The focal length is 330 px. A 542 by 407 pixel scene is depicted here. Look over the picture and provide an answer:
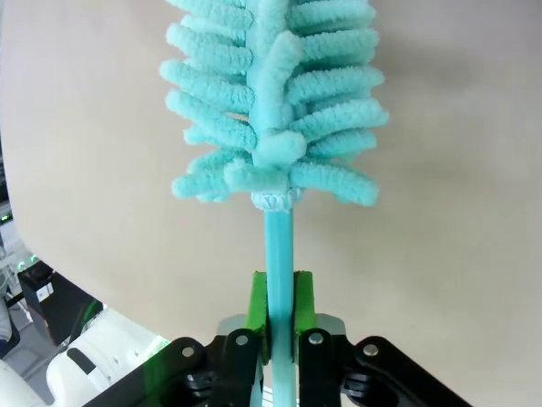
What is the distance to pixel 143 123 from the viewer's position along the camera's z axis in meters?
0.288

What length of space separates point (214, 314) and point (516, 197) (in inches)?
11.97

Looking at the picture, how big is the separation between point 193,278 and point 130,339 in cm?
32.4

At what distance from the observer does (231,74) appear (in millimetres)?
94

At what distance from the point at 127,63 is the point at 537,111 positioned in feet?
1.116

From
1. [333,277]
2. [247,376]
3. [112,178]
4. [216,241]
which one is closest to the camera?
[247,376]

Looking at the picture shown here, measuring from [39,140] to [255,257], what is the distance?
340 mm

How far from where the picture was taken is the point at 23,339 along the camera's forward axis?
109.17 inches

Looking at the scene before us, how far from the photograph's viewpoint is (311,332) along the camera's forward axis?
0.101 m

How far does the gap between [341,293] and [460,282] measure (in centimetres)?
10.1

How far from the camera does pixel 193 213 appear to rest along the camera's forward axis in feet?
0.985

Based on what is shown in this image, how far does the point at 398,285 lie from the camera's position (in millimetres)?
246

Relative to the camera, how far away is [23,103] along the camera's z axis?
1.190ft

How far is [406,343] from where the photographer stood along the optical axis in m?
0.261

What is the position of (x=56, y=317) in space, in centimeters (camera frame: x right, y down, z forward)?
(-132.5, 68.9, 164.2)

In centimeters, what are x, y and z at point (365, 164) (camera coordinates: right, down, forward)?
(6.7, -2.7, 22.5)

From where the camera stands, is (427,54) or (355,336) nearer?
(427,54)

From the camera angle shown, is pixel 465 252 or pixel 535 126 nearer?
pixel 535 126

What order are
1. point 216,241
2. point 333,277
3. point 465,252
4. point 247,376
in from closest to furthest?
1. point 247,376
2. point 465,252
3. point 333,277
4. point 216,241

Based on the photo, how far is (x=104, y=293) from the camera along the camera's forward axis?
41.3 cm

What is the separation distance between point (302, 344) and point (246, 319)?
26 mm

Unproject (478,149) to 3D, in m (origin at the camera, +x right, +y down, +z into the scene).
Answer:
(0.139, -0.037, 0.189)

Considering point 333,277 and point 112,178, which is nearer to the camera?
point 333,277
